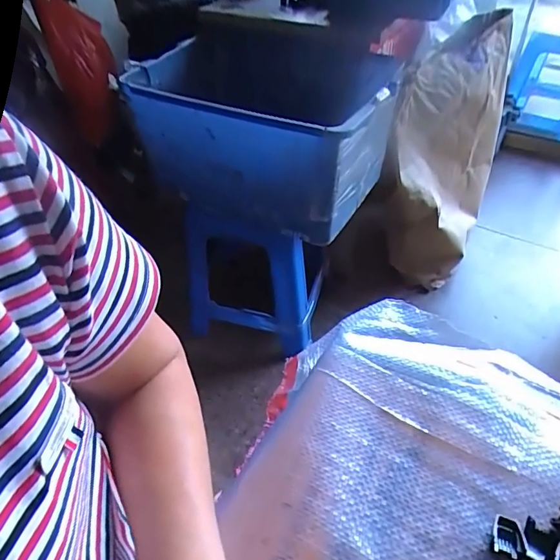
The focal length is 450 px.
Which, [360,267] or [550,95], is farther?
[550,95]

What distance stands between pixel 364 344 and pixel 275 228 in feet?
1.99

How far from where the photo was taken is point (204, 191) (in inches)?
41.07

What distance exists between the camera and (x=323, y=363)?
0.38 meters

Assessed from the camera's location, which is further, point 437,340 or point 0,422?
point 437,340

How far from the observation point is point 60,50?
1.11 metres

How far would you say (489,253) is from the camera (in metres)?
1.53

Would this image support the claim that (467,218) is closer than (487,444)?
No

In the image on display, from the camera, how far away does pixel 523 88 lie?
2430mm

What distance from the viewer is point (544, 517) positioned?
0.29 meters

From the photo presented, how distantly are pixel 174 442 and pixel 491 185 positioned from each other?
212.5 cm

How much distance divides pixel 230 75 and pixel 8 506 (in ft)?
3.86

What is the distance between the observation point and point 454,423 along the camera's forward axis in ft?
1.10

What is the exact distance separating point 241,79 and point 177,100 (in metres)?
0.40

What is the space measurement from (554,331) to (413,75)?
33.71 inches

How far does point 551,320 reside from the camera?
1.37 m

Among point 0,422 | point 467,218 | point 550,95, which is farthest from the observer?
point 550,95

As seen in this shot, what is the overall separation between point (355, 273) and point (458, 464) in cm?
130.9

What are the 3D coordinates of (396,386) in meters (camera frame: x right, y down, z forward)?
(0.092, 0.084, 0.361)

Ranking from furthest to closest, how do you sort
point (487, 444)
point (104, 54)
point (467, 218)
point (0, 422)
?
1. point (467, 218)
2. point (104, 54)
3. point (487, 444)
4. point (0, 422)

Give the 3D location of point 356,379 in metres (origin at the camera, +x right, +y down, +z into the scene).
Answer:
(0.062, 0.081, 0.368)

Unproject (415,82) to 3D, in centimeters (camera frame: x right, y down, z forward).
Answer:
(33.0, -48.2, 110.9)

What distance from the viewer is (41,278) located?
0.20 m
